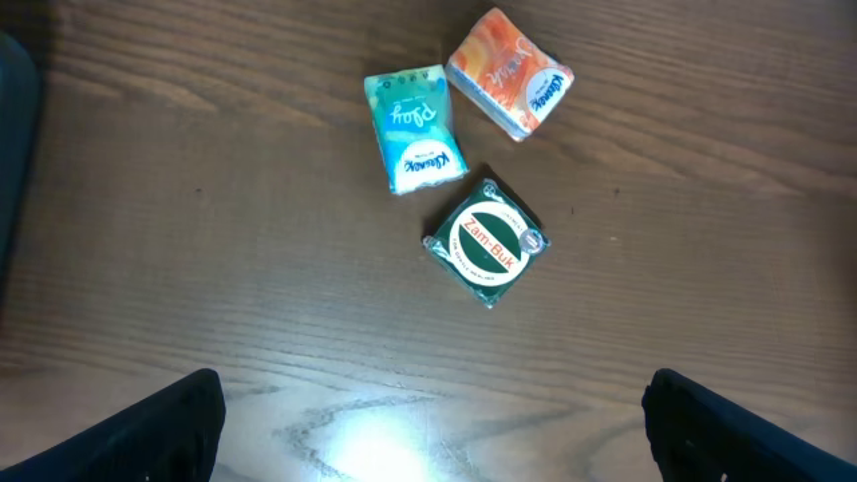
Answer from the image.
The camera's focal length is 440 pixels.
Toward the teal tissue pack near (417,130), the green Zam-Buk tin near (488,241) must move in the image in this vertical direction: up.
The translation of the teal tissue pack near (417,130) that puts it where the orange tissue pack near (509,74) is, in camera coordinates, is 0.060 metres to the right, 0.040 metres up and 0.011 metres forward.
